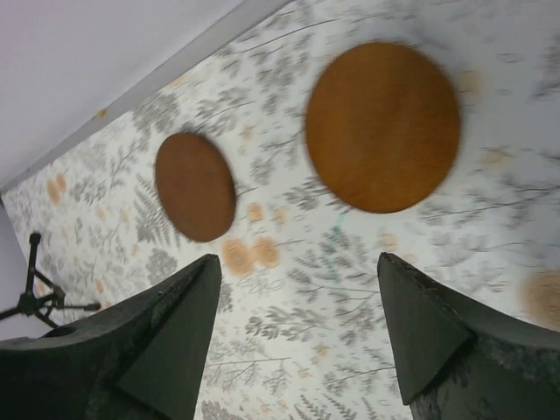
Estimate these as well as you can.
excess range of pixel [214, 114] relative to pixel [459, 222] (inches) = 4
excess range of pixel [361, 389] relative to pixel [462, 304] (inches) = 9
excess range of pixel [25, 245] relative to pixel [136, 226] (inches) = 11
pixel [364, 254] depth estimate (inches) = 11
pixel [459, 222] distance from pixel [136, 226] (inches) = 15
